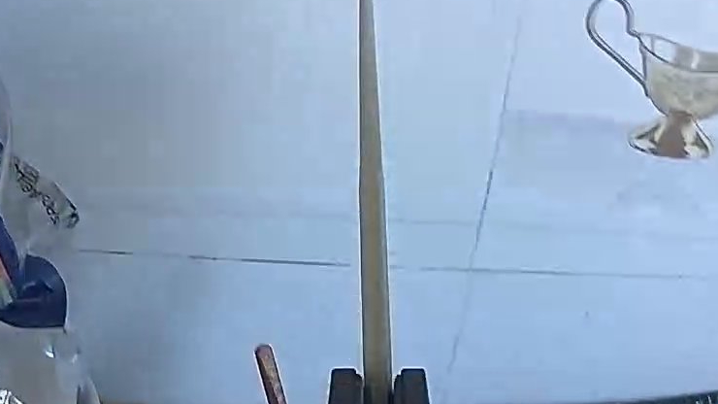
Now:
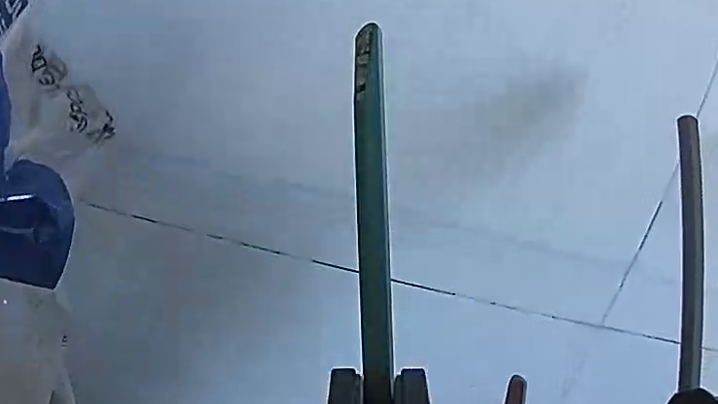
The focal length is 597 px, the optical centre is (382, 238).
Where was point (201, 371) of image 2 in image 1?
[184, 352]
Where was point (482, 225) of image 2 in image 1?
[354, 213]
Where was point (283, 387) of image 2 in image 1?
[245, 353]
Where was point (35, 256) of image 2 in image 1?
[47, 310]
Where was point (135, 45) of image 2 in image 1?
[80, 137]
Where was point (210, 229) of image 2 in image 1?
[164, 251]
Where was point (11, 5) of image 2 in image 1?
out of view
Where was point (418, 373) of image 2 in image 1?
on the gripper
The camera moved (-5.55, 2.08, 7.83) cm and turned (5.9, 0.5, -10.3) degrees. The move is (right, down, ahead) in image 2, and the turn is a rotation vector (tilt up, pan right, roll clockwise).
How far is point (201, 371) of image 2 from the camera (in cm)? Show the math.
In image 1: (184, 352)
Lens distortion: too large to triangulate
Depth ≈ 26.3 cm
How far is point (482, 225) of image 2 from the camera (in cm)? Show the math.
In image 1: (354, 213)
Lens distortion: small
Corrected for the turn = (354, 213) rotated by (-5.9, -0.5, 10.3) degrees = (348, 269)
Shift in x = 348 - 482 = -134 px
Pixels from centre = 348 - 382 = -34 px
Depth = (focal length · move right - pixels from centre · move ahead) / shift = (597 · (-5.55) - (-34) · 7.83) / (-134) = (-3313.35 - (-266.22)) / (-134) = -3047.13 / (-134) = 22.7 cm
